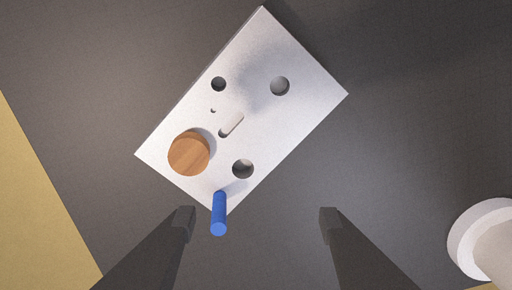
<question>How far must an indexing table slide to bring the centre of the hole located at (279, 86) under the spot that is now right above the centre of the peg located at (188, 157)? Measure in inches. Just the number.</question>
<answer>3.3</answer>
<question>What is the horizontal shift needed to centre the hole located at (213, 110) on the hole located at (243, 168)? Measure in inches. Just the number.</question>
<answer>2.1</answer>
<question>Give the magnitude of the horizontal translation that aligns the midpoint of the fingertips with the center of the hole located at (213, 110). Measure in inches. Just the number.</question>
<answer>1.4</answer>
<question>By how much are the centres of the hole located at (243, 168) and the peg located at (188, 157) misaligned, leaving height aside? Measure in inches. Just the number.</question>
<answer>1.7</answer>
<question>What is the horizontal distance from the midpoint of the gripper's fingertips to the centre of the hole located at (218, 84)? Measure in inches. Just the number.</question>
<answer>1.9</answer>
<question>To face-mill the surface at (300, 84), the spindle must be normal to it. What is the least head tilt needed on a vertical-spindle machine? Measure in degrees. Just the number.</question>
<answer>0</answer>
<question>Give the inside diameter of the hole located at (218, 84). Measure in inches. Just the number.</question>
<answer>0.4</answer>
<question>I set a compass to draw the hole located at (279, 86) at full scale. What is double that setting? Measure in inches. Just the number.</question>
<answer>0.6</answer>
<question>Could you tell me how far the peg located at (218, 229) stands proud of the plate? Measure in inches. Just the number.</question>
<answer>1.8</answer>
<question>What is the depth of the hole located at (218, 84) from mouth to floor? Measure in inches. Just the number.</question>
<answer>0.8</answer>
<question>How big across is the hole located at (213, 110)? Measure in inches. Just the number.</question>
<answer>0.2</answer>
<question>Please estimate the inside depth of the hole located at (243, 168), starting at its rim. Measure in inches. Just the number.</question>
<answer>0.7</answer>
